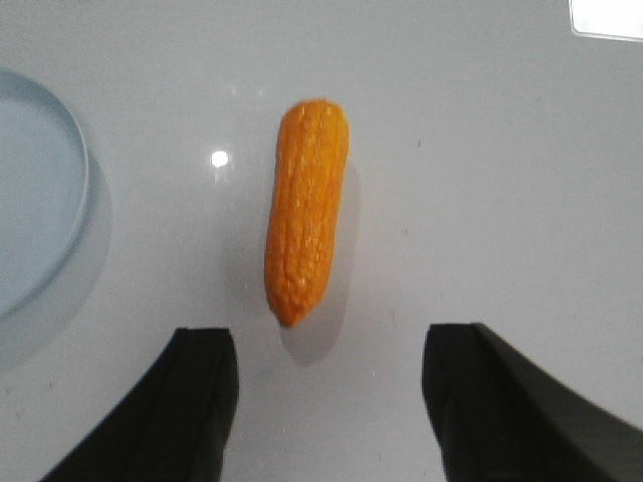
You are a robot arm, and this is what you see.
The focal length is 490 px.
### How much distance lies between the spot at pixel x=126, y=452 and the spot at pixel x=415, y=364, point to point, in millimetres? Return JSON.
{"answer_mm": 232}

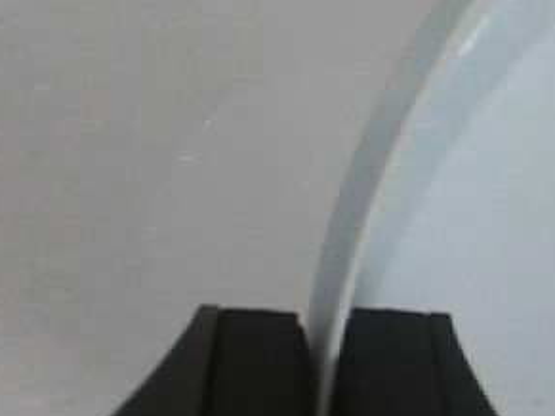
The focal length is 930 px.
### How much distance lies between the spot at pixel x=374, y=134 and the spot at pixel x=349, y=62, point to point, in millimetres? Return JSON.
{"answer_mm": 131}

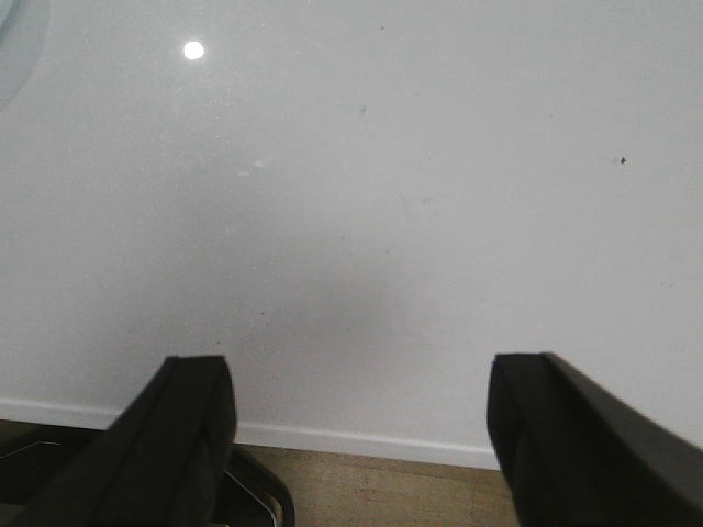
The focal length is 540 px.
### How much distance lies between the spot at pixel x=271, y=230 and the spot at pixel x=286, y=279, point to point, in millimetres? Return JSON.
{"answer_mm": 28}

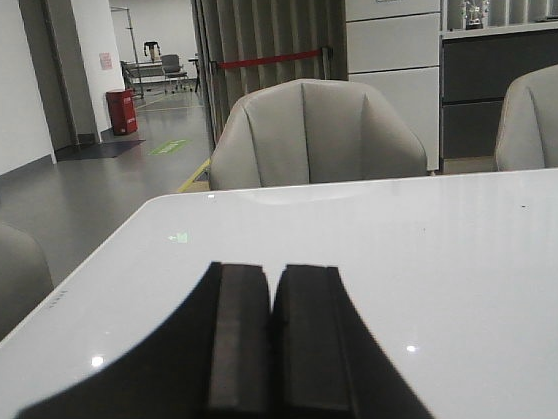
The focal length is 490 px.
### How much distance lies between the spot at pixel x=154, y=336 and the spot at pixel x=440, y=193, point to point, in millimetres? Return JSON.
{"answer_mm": 774}

